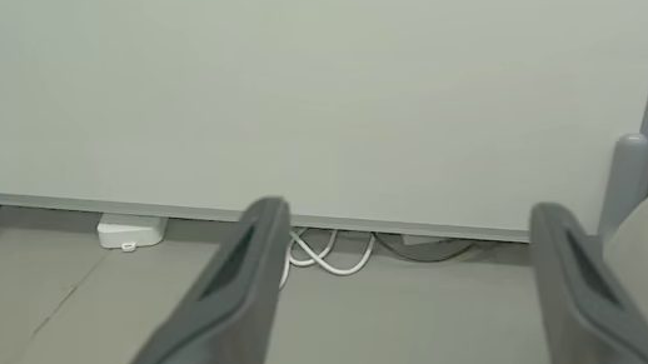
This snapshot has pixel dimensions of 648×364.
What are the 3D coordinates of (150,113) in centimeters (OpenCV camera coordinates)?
(-22.8, -9.2, 85.6)

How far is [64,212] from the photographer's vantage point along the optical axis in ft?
3.564

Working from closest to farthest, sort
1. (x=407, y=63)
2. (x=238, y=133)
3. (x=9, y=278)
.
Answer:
(x=407, y=63), (x=238, y=133), (x=9, y=278)

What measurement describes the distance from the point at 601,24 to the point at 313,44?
0.336m

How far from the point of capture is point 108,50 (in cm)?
81.6

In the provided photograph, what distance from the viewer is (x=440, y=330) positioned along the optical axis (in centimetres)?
79.0

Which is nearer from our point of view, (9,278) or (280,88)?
(280,88)

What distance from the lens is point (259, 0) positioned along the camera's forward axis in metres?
0.732

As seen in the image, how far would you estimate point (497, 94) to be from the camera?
72.7 centimetres

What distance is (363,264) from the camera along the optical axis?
2.991 feet

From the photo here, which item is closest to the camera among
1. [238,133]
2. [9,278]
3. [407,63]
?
[407,63]

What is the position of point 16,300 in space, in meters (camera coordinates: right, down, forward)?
(-0.421, 0.165, 0.903)

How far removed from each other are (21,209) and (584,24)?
0.937 m

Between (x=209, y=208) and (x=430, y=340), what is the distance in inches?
14.72

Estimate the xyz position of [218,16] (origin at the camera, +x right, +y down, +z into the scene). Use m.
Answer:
(-0.124, -0.197, 0.755)

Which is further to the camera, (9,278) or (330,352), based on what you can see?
(9,278)

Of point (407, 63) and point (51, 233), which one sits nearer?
point (407, 63)

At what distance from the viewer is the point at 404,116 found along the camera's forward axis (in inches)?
30.35

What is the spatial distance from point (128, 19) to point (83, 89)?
131 millimetres

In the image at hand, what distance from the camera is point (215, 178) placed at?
892mm

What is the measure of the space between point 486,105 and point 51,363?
62.5 centimetres

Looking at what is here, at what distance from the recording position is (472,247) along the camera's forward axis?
0.932 m

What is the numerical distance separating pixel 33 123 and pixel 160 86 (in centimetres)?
21.2
